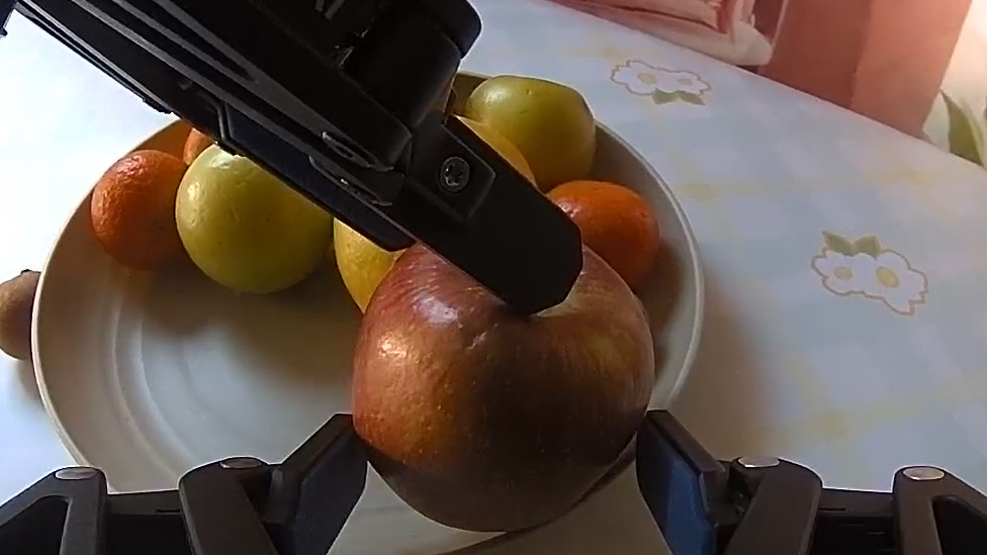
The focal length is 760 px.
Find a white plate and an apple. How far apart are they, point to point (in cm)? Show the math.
White plate: at (164, 375), depth ≈ 20.1 cm
Apple: at (489, 417), depth ≈ 11.1 cm
Difference in the image plane ≈ 9.7 cm
Depth difference = 20.1 − 11.1 = 9.0 cm
Distance = √(difference in the image plane² + depth difference²) = √(9.7² + 9.0²) = 13.2 cm
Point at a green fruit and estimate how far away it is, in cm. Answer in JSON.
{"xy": [254, 234], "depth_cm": 19.8}
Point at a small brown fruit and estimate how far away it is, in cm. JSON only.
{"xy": [12, 298], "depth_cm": 19.2}
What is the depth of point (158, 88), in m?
0.140
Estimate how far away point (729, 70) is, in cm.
35.9
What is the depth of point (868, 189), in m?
0.289
